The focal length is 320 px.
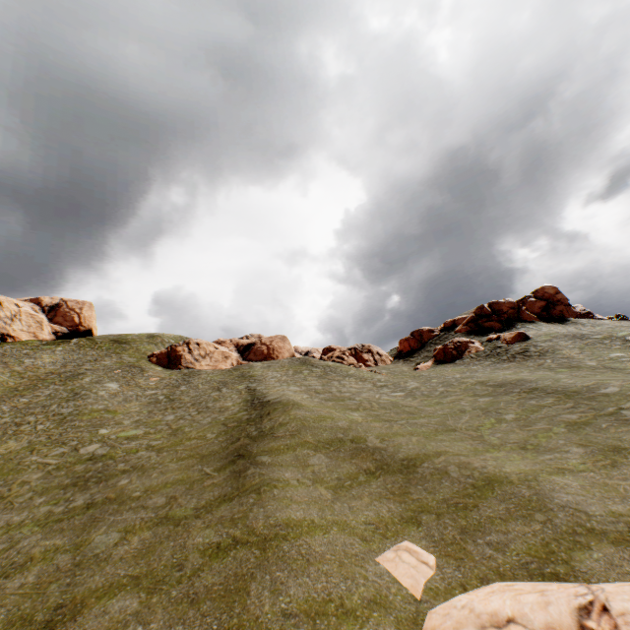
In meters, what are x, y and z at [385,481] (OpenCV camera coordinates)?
(2.92, 6.91, 13.05)

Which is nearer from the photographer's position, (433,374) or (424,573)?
(424,573)

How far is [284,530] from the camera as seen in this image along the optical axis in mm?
9805

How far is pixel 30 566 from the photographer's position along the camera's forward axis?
10703 mm

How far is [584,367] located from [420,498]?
25.6 metres

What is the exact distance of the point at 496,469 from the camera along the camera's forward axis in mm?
12273

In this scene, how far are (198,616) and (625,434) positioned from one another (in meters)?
17.8

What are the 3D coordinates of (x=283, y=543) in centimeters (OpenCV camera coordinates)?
(-93, 666, 916)

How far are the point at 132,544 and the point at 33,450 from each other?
1748cm

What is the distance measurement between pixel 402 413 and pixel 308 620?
55.1 ft

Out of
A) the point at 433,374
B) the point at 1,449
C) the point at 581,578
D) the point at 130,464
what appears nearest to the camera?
the point at 581,578

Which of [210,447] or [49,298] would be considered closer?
[210,447]

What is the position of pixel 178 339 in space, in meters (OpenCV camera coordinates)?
(-33.06, 5.85, 76.38)

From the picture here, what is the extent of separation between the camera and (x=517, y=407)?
20344 mm

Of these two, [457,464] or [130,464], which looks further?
[130,464]

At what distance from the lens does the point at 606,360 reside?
2864 centimetres

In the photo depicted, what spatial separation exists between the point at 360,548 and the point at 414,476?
15.4ft

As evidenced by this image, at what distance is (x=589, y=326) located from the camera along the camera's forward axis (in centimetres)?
4609

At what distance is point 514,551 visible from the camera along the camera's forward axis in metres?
8.42

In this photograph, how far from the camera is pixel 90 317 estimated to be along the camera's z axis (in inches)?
2817

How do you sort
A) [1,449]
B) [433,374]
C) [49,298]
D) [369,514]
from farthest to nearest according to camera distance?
[49,298] → [433,374] → [1,449] → [369,514]

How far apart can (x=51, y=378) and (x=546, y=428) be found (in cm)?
5164

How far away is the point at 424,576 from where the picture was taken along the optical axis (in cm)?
810
